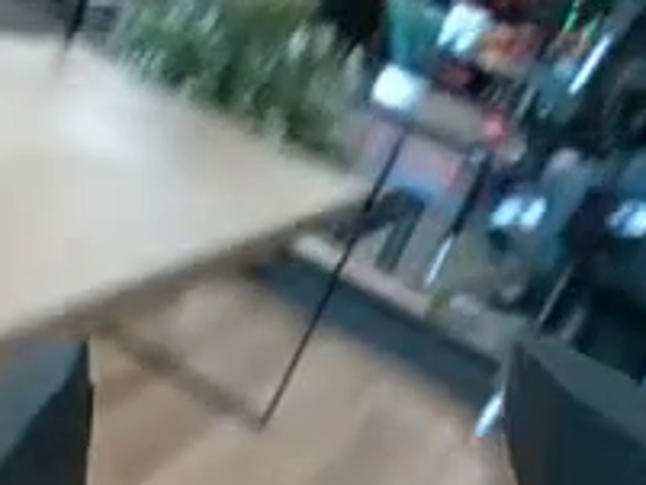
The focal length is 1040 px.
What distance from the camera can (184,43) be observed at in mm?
647

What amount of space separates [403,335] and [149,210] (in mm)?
437

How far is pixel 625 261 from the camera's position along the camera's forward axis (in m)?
0.739

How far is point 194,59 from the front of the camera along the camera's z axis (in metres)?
0.647

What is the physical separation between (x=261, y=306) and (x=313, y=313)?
4.3 cm

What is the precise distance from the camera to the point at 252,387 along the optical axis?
626mm

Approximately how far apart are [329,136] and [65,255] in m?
0.396

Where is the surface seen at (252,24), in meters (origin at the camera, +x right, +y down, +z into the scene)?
(-0.046, -0.140, 0.662)

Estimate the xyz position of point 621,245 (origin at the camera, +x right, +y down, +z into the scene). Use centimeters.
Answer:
(20.4, 0.1, 74.2)

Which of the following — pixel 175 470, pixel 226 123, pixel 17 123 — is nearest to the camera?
pixel 17 123

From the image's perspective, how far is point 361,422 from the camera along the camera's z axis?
0.644 metres

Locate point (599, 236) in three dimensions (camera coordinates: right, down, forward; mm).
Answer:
(192, -5, 752)

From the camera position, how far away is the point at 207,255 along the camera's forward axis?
1.149ft

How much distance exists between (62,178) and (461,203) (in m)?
1.479

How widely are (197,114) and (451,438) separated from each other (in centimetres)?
28.0

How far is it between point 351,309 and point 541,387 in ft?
2.255

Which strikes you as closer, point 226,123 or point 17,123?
point 17,123

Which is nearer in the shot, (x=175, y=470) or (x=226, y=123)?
(x=175, y=470)

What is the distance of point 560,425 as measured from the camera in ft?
0.316

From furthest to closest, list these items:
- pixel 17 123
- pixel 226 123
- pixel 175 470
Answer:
pixel 226 123 > pixel 175 470 > pixel 17 123

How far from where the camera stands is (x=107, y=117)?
459mm

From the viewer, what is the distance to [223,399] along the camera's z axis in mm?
592
